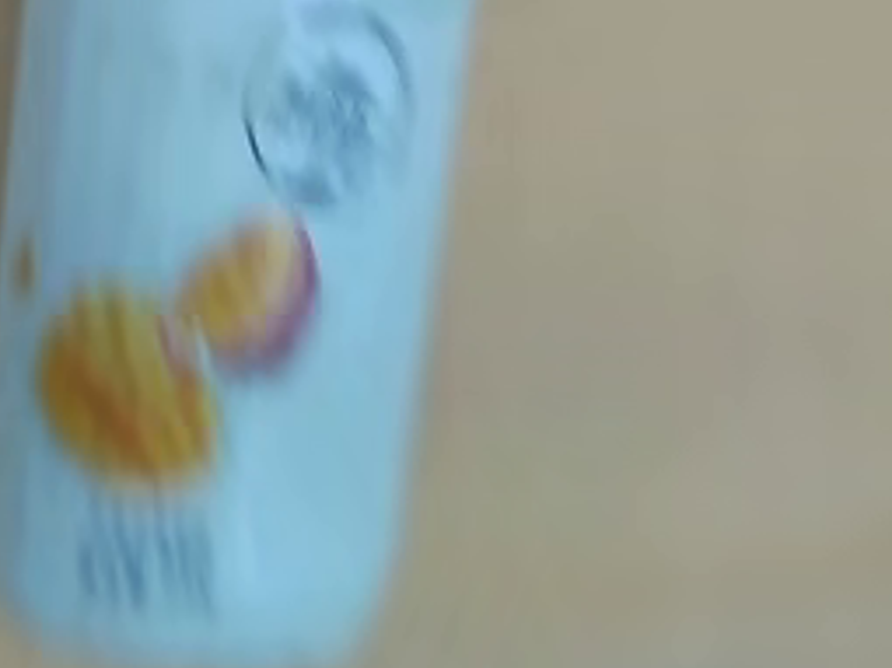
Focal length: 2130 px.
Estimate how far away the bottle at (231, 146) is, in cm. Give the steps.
Physical size ~ 4.6 cm
Endpoints: (16, 124), (448, 170)
Size in pixels = sqrt((448 - 16)**2 + (170 - 124)**2) = 434 px
Depth = focal length * physical size / size in pixels = 2130 * 4.6 / 434 = 22.6 cm
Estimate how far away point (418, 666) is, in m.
0.280
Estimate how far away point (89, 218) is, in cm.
21.9
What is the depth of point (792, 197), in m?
0.261
